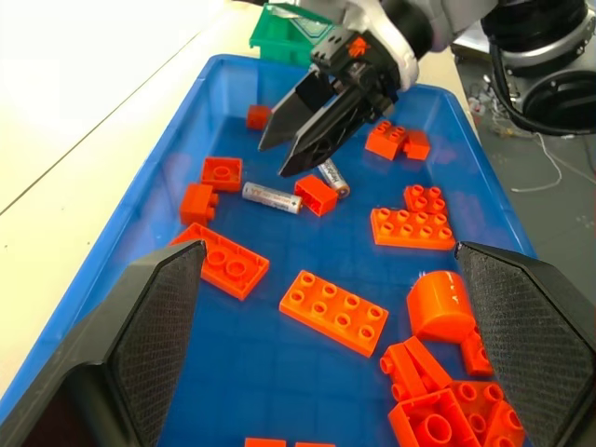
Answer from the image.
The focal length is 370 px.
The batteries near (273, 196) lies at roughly 27 cm from the camera.
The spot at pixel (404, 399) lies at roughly 18 cm from the camera.
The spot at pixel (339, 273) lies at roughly 25 cm from the camera.
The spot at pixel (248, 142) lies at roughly 33 cm from the camera.
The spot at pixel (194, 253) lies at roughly 10 cm from the camera.
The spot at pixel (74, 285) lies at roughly 16 cm from the camera.
